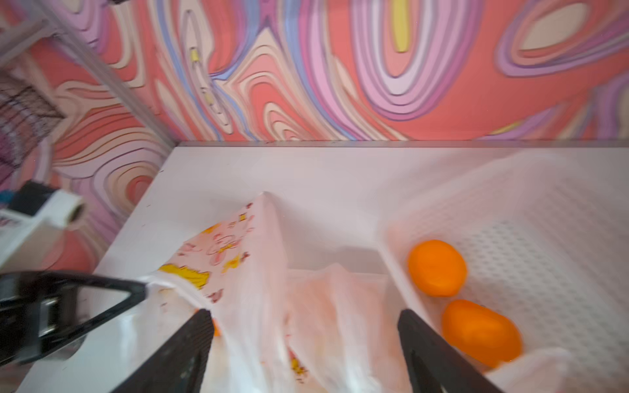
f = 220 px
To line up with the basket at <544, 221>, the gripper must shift right.
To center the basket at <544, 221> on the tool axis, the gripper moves 0.340 m right and 0.081 m down.
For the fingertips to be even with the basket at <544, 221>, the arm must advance 0.205 m.
